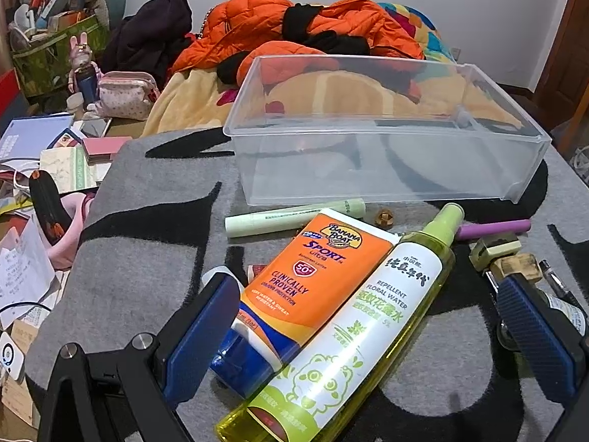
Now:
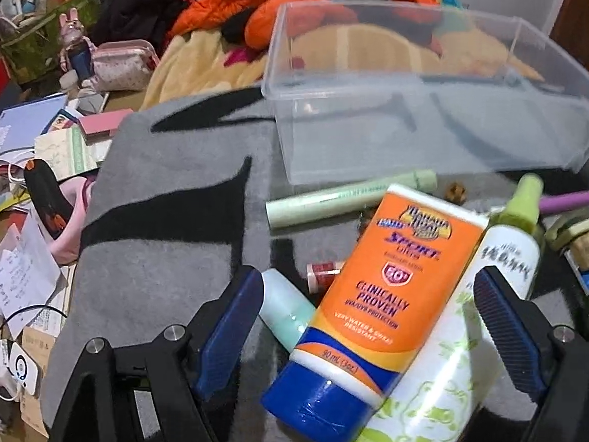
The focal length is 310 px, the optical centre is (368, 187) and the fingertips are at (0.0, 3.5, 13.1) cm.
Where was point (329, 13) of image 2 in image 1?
[311, 62]
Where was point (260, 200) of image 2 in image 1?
[222, 216]
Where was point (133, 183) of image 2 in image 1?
[127, 198]
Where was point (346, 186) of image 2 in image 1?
[290, 208]
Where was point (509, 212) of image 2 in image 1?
[421, 233]
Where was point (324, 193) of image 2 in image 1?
[271, 212]
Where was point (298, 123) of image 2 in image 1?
[260, 157]
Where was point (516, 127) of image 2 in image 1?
[459, 163]
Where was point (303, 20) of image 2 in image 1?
[286, 68]
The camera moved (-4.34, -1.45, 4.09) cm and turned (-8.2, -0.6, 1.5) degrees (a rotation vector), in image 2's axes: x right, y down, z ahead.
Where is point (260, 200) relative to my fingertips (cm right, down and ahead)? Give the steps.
In image 1: (222, 216)
Lens distortion: too large to triangulate
Depth ≈ 18.1 cm
Right of the camera ≈ -6.6 cm
Down from the camera ≈ 0.8 cm
From the fingertips = (right, down, depth) − fingertips = (-6.6, 0.8, 18.1) − (0.0, 3.5, 13.1) = (-6.6, -2.7, 5.0) cm
Between the fingers? no
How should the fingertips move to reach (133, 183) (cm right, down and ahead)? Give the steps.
In image 1: (127, 198)
Lens distortion: too large to triangulate
Depth ≈ 18.3 cm
Right of the camera ≈ -17.6 cm
Down from the camera ≈ -0.3 cm
From the fingertips = (right, down, depth) − fingertips = (-17.6, -0.3, 18.3) − (0.0, 3.5, 13.1) = (-17.6, -3.8, 5.2) cm
Between the fingers? no
